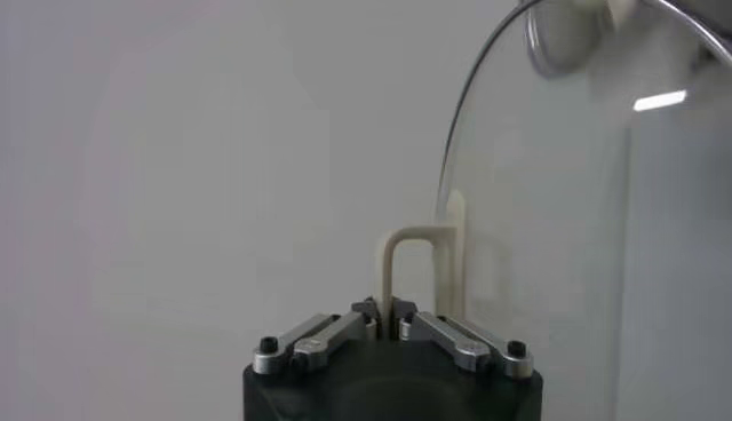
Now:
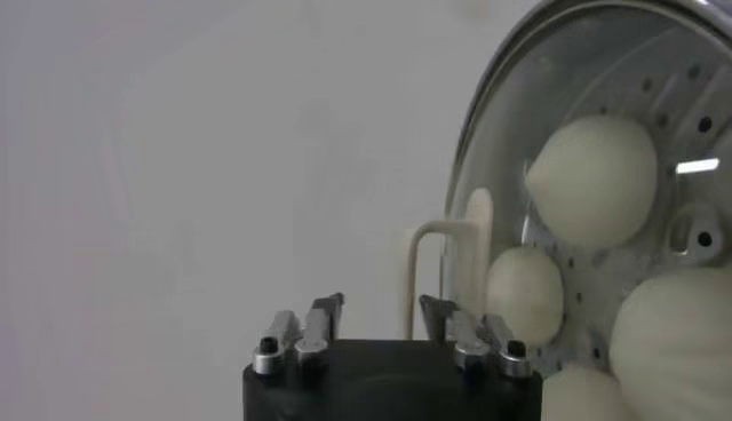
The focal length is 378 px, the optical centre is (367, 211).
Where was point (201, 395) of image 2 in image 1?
[303, 170]
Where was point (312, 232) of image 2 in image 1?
[395, 23]
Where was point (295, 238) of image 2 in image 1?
[380, 29]
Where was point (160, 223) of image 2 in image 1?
[265, 19]
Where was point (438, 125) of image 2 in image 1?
out of view
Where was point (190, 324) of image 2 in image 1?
[292, 107]
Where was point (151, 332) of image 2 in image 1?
[261, 114]
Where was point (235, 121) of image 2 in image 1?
out of view
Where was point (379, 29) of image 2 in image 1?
out of view
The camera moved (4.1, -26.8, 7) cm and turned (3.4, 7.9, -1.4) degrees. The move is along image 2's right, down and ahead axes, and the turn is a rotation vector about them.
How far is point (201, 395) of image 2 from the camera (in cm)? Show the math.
Same point in image 1: (303, 170)
Lens distortion: small
With the camera's turn undone = (303, 170) rotated by (-3.4, -7.9, 1.4) degrees = (249, 189)
Parallax in y = 189 − 395 = -206 px
Pixels from centre = 189 − 211 = -22 px
Depth = (focal length × move down − pixels from centre × move ahead) / parallax = (378 × (-26.8) − (-22) × 7) / (-206) = (-10130.4 − (-154)) / (-206) = -9976.4 / (-206) = 48.4 cm
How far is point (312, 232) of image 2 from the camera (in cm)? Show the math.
Same point in image 1: (395, 23)
Lens distortion: small
With the camera's turn undone = (395, 23) rotated by (-3.4, -7.9, 1.4) degrees = (347, 51)
Parallax in y = 51 − 232 = -181 px
Pixels from centre = 51 − 211 = -160 px
Depth = (focal length × move down − pixels from centre × move ahead) / parallax = (378 × (-26.8) − (-160) × 7) / (-181) = (-10130.4 − (-1120)) / (-181) = -9010.4 / (-181) = 49.8 cm
